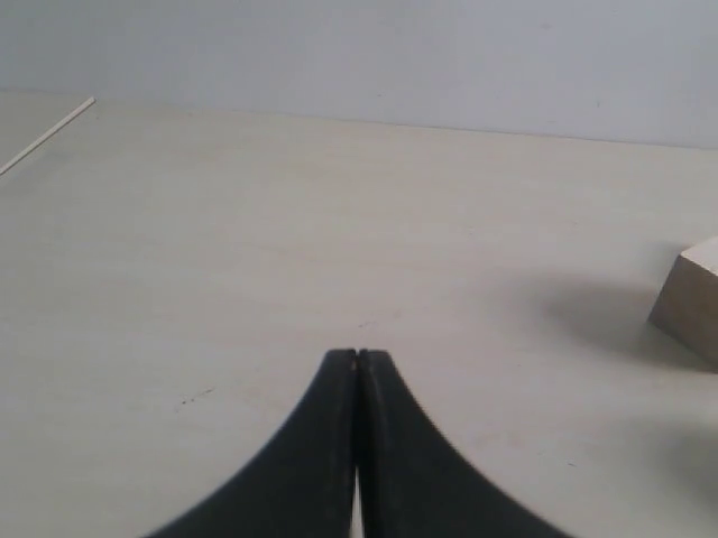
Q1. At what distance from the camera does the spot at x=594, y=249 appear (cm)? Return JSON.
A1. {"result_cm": 43.5}

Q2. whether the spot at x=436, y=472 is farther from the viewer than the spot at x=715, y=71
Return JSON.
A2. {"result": false}

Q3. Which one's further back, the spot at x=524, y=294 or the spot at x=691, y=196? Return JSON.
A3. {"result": "spot at x=691, y=196"}

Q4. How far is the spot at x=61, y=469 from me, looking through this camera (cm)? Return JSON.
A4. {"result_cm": 26.4}

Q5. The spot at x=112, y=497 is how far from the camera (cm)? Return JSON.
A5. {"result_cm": 25.4}

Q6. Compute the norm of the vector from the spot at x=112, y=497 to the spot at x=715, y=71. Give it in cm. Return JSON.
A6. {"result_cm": 62.4}

